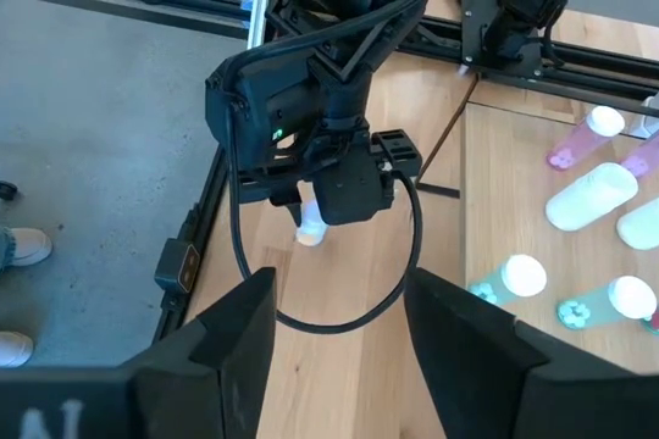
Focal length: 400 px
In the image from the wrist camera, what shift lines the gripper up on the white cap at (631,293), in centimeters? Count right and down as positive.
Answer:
20.3, 7.8
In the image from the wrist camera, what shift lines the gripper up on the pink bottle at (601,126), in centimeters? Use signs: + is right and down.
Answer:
22.9, -1.5
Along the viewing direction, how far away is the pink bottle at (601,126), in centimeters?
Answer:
31.5
